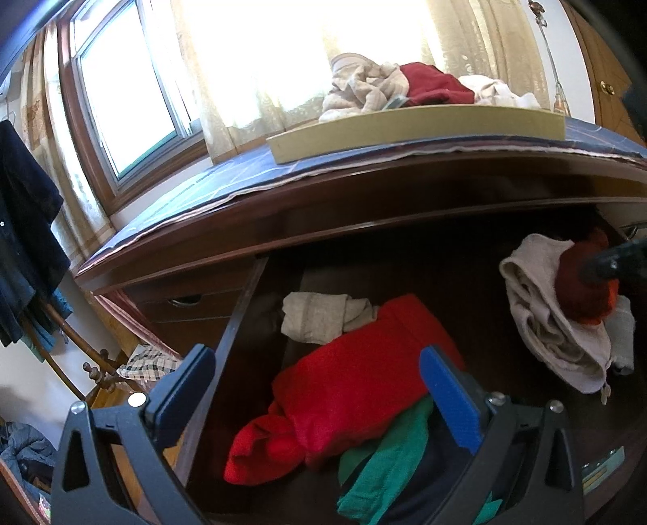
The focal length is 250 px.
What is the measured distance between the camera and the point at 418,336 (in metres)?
0.18

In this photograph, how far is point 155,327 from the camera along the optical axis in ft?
1.36

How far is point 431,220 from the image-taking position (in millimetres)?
181

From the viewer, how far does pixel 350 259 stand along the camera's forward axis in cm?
33.4

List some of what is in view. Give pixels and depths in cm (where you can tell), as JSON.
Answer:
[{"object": "flat cardboard tray", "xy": [404, 125], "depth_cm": 17.4}, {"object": "window", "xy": [134, 97]}, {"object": "blue cloth", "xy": [210, 190]}, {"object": "open wooden drawer", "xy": [239, 319], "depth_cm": 18.0}]

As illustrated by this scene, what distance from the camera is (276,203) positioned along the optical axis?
0.588 ft

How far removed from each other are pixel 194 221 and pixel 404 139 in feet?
0.65

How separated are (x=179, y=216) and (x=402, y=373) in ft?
0.77

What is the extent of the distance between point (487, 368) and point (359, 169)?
0.19 meters

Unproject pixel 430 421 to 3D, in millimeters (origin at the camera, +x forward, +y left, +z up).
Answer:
(130, -75, -96)

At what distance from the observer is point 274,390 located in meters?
0.18

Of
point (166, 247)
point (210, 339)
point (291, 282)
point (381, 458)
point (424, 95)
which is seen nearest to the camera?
point (381, 458)

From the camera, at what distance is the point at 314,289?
307 millimetres

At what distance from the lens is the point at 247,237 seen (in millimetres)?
209

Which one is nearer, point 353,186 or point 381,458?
point 381,458

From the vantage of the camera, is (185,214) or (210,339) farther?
(210,339)

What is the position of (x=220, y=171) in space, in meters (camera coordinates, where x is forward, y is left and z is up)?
(0.423, 0.184, 0.202)

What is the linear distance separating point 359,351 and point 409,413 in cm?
6.1
